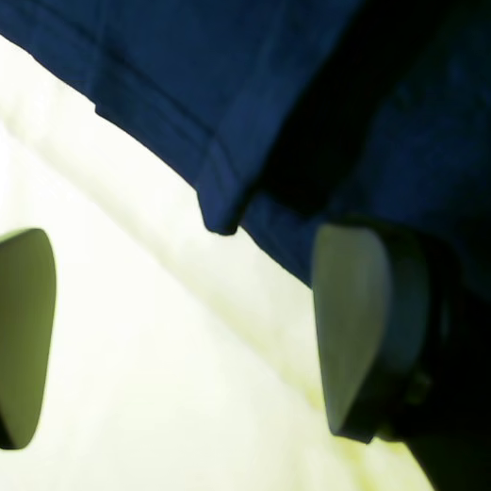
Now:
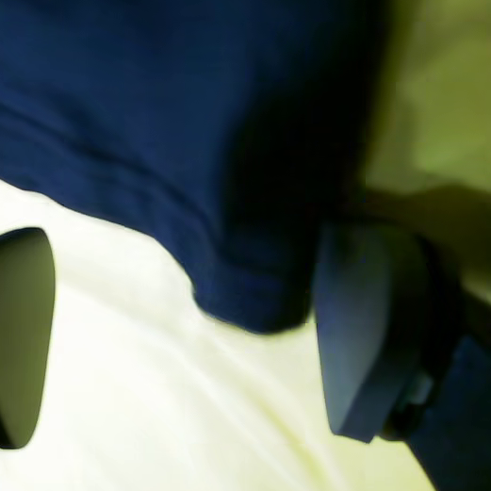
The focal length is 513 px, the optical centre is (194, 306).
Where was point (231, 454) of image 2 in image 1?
out of view
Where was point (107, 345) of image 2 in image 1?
[225, 373]
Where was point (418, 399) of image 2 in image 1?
on the gripper
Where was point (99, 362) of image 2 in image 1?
[201, 381]
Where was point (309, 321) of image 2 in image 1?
out of view
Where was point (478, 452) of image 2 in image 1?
on the gripper
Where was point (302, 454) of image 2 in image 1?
out of view
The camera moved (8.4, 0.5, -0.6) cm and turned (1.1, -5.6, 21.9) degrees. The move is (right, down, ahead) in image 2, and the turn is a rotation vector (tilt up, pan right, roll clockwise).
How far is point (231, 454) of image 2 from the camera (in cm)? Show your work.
Same point in image 1: out of view, so can't triangulate
Estimated depth ≈ 21.6 cm
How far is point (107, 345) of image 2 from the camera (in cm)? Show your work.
Same point in image 1: (225, 373)
Lens distortion: small
Corrected for the turn = (225, 373) rotated by (-1.1, 5.6, -21.9) degrees = (300, 358)
Shift in x = 300 - 107 = 193 px
Pixels from centre = 300 - 194 = 106 px
Depth = (focal length * move right - pixels from centre * move ahead) / shift = (513 * 8.4 - 106 * (-0.6)) / 193 = (4309.2 - (-63.6)) / 193 = 4372.8 / 193 = 22.7 cm
